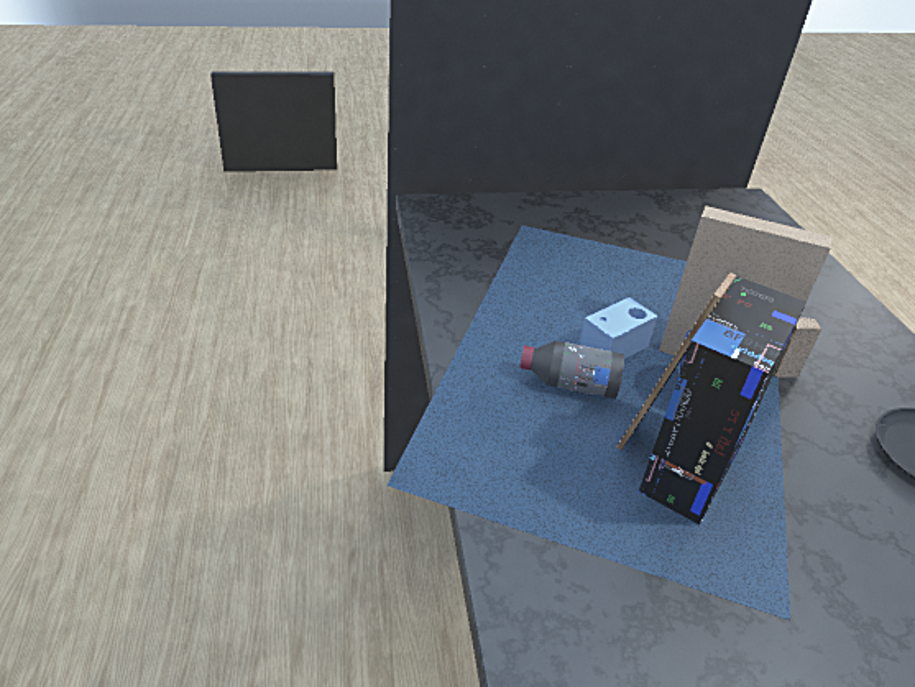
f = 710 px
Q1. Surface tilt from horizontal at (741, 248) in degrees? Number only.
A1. 90

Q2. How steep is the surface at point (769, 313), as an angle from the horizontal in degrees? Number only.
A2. 0

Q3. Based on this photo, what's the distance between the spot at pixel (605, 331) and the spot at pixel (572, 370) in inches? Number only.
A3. 3.4

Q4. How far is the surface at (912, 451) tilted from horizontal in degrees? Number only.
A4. 0

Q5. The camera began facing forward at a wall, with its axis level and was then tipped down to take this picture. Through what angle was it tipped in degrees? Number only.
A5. 40

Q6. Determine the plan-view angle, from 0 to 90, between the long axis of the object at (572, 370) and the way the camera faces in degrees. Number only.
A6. 81

